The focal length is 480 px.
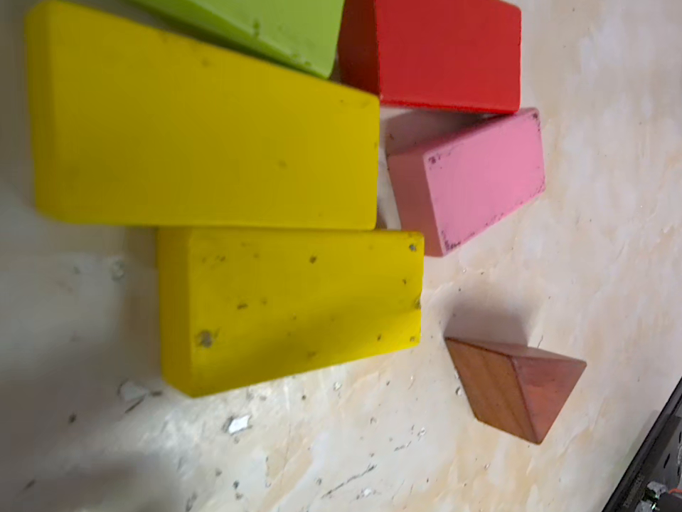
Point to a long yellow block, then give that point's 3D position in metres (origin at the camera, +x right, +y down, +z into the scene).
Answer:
(198, 122), at (-0.023, -0.021, 0.094)

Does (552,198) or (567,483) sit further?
(567,483)

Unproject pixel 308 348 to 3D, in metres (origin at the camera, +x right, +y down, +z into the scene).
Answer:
(-0.006, 0.019, 0.111)

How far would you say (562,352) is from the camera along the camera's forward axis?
0.22 meters

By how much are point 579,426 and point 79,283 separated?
0.24m

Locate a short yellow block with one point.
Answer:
(294, 307)

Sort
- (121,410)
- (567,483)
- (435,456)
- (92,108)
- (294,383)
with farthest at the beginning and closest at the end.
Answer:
(567,483)
(435,456)
(294,383)
(121,410)
(92,108)

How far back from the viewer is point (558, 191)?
200 millimetres

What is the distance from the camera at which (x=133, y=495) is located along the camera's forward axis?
10.8 cm

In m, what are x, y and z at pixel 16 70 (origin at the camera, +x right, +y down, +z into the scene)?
(-0.048, -0.026, 0.093)

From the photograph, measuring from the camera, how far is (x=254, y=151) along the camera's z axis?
10.0 cm

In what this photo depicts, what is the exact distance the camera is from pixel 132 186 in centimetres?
8.9

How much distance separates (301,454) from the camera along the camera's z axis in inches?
5.15

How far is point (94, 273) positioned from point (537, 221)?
156 mm

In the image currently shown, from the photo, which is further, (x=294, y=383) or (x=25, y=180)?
(x=294, y=383)

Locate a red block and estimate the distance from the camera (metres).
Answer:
(435, 35), 0.125 metres

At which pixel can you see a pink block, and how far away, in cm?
[469,180], 13.9 cm

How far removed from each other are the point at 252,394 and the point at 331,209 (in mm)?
46

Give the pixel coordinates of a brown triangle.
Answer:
(514, 390)

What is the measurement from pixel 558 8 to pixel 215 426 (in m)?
0.18

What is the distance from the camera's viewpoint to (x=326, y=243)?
0.11 metres

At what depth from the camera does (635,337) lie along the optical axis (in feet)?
0.92
